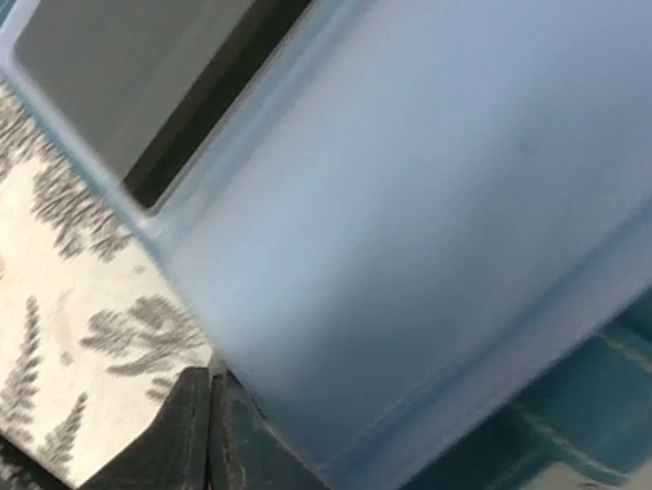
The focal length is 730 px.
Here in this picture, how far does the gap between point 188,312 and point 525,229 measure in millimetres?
64

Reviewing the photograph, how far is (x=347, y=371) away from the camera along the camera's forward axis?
4.81 inches

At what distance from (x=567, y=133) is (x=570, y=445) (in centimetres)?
4.5

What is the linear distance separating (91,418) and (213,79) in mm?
83

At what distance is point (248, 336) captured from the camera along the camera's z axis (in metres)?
0.131

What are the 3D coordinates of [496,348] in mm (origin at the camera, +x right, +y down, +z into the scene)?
(25, 16, 113)

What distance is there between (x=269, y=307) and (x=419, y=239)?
0.097 ft

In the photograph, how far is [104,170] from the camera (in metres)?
0.152

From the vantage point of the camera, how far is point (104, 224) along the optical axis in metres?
0.163

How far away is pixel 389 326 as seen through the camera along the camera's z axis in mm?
120

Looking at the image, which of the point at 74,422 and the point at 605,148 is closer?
the point at 605,148

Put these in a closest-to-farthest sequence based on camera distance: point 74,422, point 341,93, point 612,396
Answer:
point 612,396 < point 341,93 < point 74,422

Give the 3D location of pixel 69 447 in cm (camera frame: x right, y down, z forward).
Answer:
(-6.2, 4.9, 16.6)

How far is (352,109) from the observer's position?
127 mm

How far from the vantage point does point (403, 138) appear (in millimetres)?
122

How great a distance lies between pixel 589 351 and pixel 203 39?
8.9 cm

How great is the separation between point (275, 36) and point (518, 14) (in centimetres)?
4.3

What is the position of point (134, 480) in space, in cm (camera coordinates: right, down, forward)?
(-2.3, 2.8, 8.4)

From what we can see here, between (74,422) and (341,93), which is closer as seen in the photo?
(341,93)

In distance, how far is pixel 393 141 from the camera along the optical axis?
0.404ft

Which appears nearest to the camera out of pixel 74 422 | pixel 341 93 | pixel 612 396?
pixel 612 396

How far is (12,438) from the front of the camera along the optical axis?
0.174 m

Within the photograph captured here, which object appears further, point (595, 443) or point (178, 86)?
point (178, 86)
